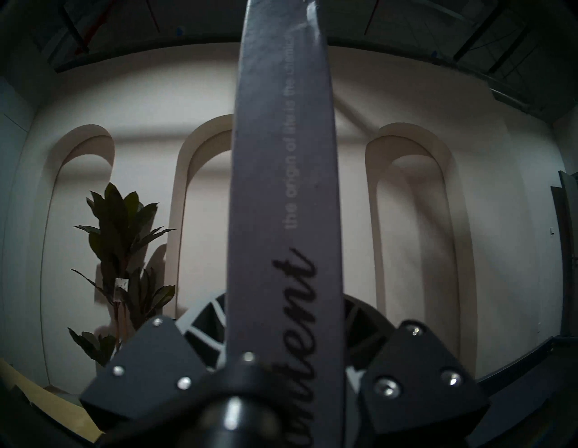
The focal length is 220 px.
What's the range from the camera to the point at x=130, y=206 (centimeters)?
Approximately 106.7 centimeters.

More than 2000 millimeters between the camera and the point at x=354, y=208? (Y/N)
N.

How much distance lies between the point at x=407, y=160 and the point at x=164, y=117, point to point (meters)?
Approximately 1.945 meters.

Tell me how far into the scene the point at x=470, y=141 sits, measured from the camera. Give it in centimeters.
Approximately 160.5 centimeters.

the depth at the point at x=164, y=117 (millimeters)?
Approximately 1502 millimeters.

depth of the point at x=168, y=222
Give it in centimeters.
Approximately 133.9 centimeters.

